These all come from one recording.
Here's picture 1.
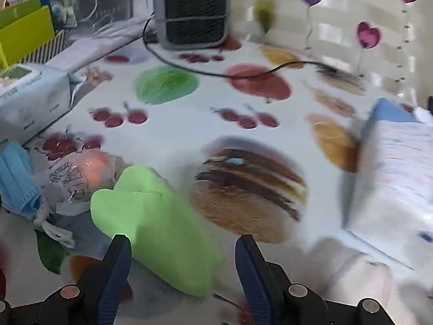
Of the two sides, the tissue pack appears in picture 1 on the right.
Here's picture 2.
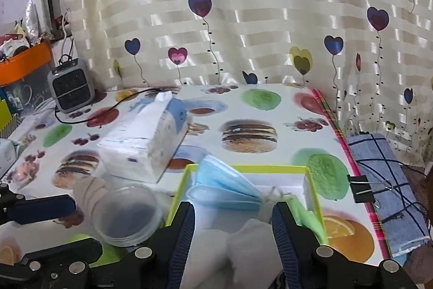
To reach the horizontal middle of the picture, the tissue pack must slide right.
